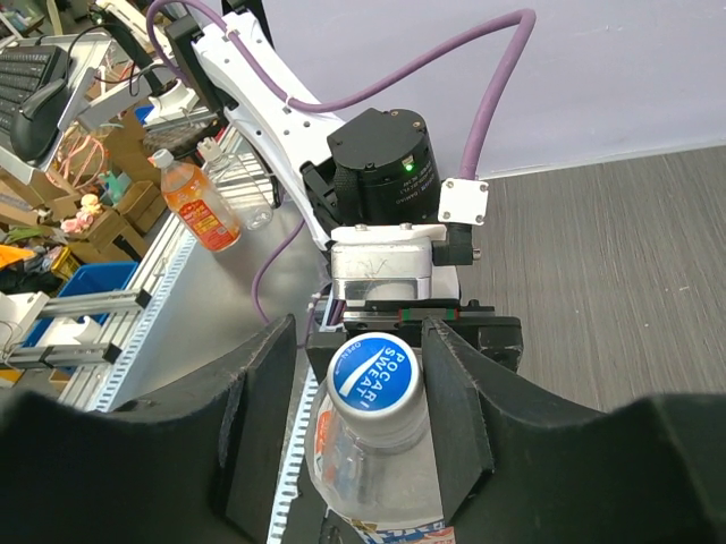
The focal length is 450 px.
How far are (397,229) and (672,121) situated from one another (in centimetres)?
69.7

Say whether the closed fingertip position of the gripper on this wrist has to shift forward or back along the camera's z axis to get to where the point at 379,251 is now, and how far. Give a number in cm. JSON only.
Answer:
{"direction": "forward", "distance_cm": 3.0}

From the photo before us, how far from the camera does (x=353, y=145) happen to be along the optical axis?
0.837ft

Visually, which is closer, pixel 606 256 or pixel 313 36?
pixel 606 256

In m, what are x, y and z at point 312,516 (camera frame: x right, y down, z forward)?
(-0.057, 0.269, 0.484)

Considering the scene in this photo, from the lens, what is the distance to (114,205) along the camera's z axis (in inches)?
101.48

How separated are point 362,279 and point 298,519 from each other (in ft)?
1.355

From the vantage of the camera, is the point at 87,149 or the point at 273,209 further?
the point at 87,149

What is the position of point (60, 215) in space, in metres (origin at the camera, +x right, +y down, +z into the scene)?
(-1.628, -0.297, 2.355)

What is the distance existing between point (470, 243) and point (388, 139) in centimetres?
9.4

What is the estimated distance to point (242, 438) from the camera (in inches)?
3.33

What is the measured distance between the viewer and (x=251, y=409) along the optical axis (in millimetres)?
91

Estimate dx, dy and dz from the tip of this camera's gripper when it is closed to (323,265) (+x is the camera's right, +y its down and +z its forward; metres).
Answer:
(-0.065, -0.027, 0.587)

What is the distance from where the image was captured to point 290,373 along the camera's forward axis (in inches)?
5.38

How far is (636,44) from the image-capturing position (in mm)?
601

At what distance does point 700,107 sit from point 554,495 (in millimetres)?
807

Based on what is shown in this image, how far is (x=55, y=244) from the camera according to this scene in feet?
7.680

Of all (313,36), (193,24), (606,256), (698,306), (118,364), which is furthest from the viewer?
(118,364)

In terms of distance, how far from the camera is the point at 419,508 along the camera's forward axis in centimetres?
14.7

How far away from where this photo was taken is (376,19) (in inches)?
25.23

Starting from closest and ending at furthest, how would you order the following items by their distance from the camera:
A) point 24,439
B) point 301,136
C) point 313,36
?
point 24,439
point 301,136
point 313,36

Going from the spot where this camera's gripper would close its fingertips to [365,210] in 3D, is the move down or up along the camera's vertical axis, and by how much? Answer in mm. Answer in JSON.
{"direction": "up", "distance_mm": 54}

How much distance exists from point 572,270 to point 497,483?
56.5cm

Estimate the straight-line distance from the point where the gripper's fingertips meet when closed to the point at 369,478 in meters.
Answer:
0.054

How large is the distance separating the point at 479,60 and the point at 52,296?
7.809 feet

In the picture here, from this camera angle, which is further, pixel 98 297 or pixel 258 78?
pixel 98 297

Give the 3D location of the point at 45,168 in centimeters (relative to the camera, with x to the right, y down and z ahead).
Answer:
(-36.0, -11.7, 49.7)
